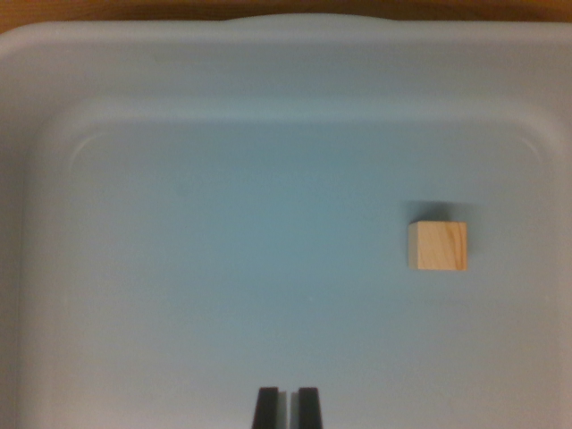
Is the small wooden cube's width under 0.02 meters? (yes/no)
No.
